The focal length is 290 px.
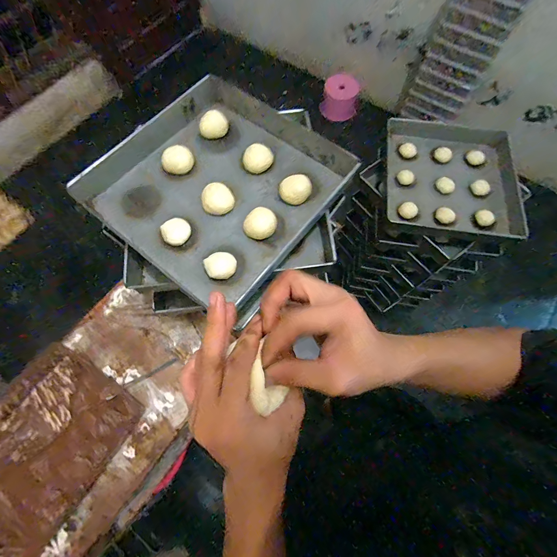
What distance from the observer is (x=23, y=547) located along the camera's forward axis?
60.3 centimetres

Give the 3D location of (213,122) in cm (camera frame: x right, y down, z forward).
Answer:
(-14.5, -34.8, 65.1)

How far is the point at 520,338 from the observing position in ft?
1.07

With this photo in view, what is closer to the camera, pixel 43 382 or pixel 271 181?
pixel 271 181

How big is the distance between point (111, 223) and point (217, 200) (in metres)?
0.21

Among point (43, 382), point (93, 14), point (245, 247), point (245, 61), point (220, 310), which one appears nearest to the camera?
point (220, 310)

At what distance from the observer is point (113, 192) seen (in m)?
0.60

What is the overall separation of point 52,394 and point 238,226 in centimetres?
62.1

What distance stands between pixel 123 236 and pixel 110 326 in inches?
12.81

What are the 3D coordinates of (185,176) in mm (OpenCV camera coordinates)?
(-204, -225, 642)

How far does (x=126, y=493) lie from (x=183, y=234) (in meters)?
0.60

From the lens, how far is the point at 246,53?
634 mm

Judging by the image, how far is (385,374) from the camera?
0.772 feet

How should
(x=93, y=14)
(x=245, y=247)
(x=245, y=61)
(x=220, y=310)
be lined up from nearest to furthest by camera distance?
(x=220, y=310) → (x=245, y=247) → (x=245, y=61) → (x=93, y=14)

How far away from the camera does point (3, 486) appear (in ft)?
2.06

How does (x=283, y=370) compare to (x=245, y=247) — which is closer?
(x=283, y=370)

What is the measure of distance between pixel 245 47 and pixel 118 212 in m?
0.45

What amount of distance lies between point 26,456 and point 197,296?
0.58 metres

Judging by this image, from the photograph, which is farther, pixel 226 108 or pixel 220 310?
pixel 226 108

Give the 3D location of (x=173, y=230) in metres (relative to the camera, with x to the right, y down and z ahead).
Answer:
(-0.205, -0.094, 0.570)

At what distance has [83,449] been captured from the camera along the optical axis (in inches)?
25.36

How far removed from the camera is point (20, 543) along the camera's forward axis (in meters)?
0.60

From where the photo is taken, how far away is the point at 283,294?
9.68 inches
